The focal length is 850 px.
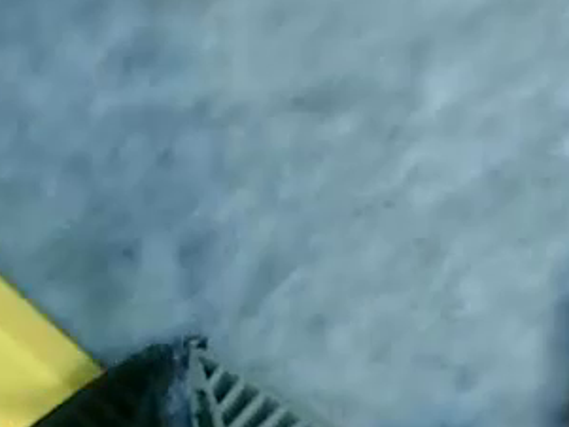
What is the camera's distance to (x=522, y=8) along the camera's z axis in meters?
0.089

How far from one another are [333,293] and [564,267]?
0.028 meters

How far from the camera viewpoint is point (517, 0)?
8.9 centimetres

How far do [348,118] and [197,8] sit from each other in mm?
21

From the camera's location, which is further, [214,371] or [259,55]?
[214,371]

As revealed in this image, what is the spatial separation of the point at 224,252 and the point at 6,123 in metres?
0.030

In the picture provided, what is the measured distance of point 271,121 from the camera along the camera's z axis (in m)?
0.096

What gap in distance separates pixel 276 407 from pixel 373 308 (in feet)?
0.058

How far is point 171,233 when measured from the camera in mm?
104

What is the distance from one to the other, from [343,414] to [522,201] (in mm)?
41

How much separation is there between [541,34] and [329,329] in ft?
0.148

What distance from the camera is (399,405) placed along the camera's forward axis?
0.121 m

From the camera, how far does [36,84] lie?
0.303ft

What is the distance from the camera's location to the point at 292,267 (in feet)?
0.351

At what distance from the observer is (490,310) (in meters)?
0.111

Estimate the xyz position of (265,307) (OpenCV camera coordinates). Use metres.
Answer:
(-0.002, 0.012, 0.111)

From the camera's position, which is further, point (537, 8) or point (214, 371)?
point (214, 371)

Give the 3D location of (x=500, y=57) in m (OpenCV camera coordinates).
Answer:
(0.023, -0.016, 0.092)

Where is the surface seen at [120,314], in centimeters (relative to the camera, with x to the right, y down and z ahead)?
(-2.2, 1.3, 11.1)

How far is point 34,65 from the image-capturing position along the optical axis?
0.299 ft
